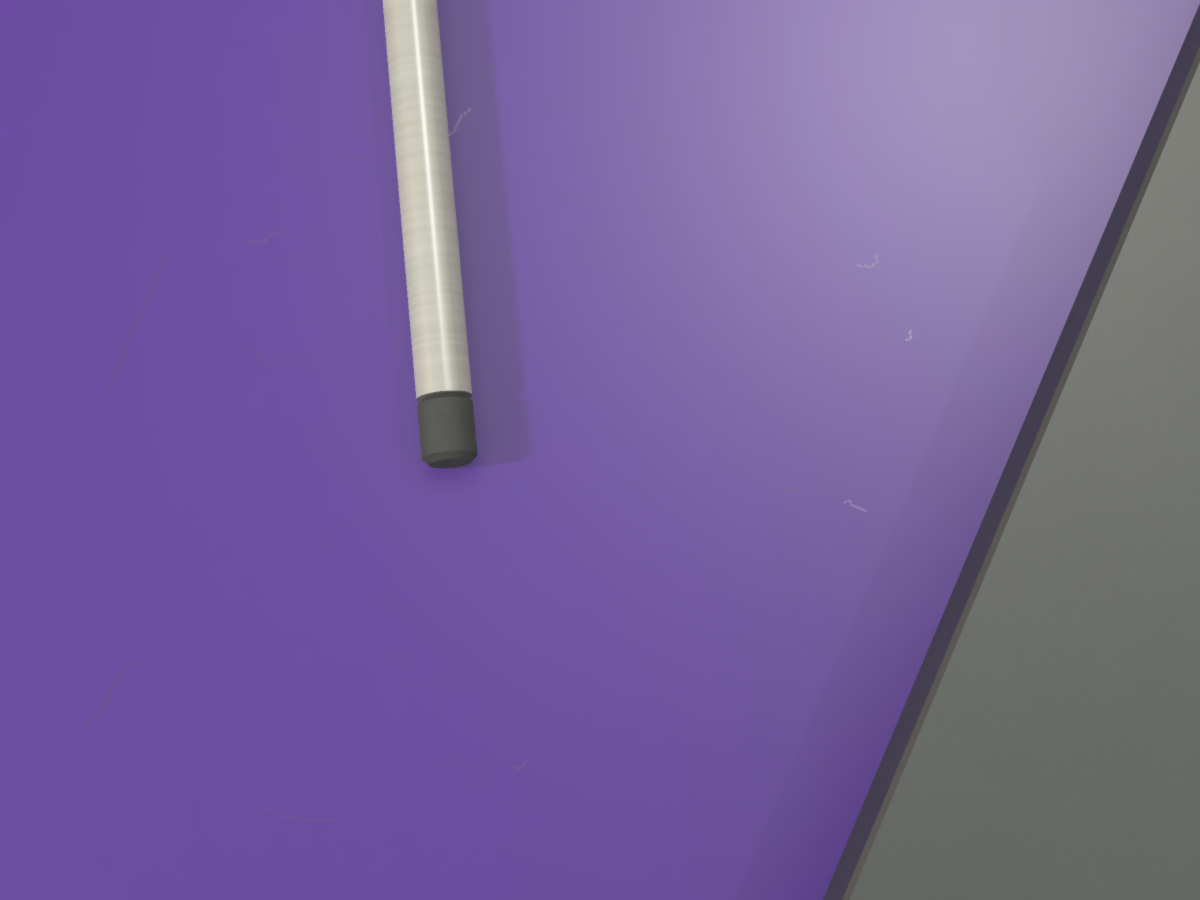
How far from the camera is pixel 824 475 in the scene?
346 mm

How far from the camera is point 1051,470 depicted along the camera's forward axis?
0.31 metres

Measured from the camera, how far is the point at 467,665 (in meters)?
0.34

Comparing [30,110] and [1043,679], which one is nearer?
[1043,679]

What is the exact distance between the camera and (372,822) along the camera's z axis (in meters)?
0.34

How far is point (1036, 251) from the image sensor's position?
1.161 ft

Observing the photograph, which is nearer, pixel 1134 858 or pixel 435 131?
pixel 1134 858

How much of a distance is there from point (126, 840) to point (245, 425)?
6.3 cm

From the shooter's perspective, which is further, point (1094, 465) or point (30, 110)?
point (30, 110)

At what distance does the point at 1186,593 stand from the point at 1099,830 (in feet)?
0.11

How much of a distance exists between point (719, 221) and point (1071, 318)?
0.181 ft

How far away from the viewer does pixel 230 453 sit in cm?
34.6

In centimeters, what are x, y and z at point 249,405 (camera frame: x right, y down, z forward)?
(-5.3, -0.7, 34.8)

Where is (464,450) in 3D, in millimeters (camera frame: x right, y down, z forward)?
(-20, 0, 339)

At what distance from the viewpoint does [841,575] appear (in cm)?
34.3

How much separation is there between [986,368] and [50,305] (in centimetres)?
14.2

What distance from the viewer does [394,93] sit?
1.155ft

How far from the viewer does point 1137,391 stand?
31.7 centimetres

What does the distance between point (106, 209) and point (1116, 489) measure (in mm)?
157

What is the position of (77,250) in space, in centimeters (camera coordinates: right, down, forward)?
(-8.0, -3.0, 35.3)
